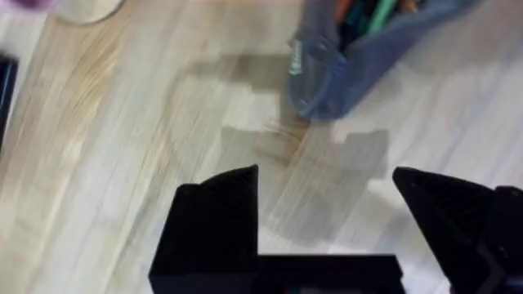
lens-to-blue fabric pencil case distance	26.1 cm
